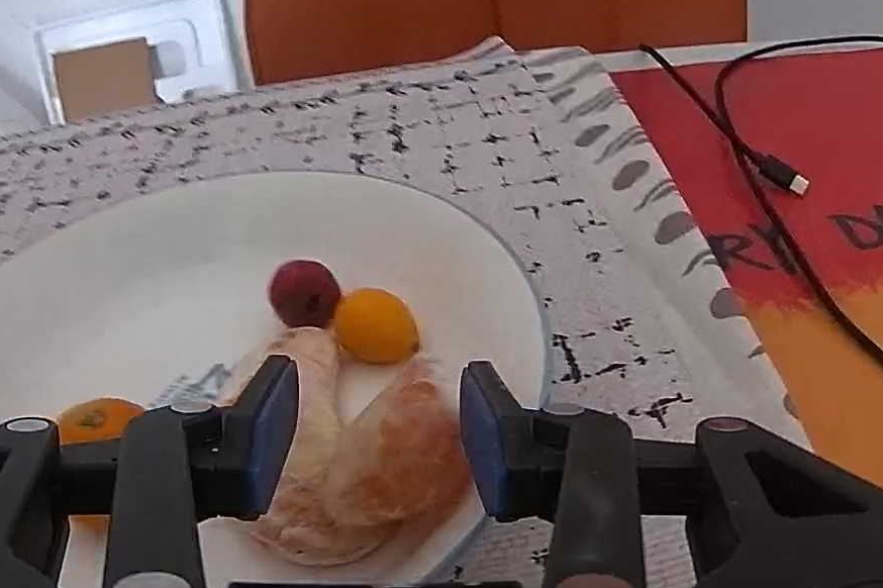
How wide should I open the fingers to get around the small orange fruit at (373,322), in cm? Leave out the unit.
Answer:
3
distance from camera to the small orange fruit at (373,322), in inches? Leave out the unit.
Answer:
9
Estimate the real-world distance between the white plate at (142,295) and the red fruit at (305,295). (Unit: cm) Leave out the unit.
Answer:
7
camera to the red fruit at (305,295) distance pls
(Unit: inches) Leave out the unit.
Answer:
10
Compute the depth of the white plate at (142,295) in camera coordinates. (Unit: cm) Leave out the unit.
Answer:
27
